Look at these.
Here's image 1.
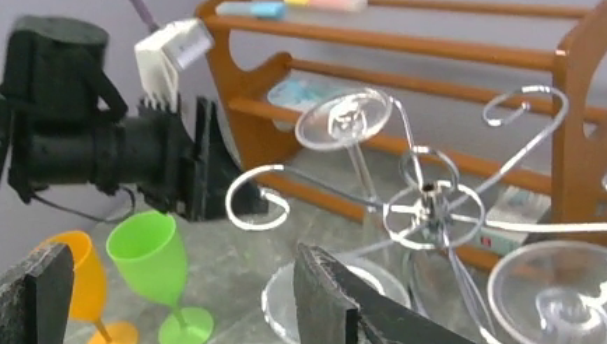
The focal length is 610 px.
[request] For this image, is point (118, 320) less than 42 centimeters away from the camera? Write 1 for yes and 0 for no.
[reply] 0
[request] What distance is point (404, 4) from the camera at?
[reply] 70.3 centimeters.
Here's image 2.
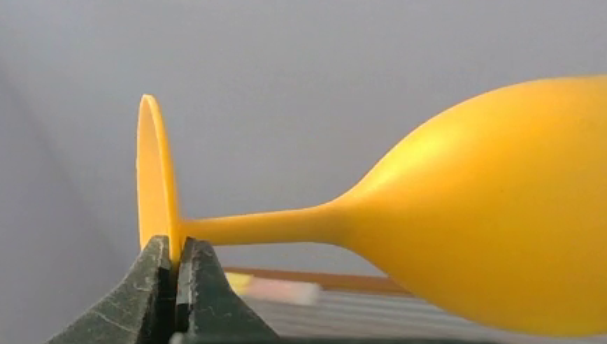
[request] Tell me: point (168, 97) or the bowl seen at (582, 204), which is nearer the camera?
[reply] The bowl seen at (582, 204).
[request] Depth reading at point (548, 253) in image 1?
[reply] 30.7 centimeters.
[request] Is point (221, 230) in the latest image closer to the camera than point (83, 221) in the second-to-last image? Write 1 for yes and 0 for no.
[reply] 1
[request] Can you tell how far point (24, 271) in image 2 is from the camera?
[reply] 78.4 centimeters.
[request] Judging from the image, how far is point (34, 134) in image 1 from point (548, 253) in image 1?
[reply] 33.0 centimeters.
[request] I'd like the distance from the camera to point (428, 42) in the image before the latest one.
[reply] 61.1 centimeters.
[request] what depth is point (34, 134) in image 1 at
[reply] 41.1 centimeters.
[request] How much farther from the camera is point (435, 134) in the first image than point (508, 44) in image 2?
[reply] 32.6 centimeters.
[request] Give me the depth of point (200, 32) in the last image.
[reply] 62.2 centimeters.
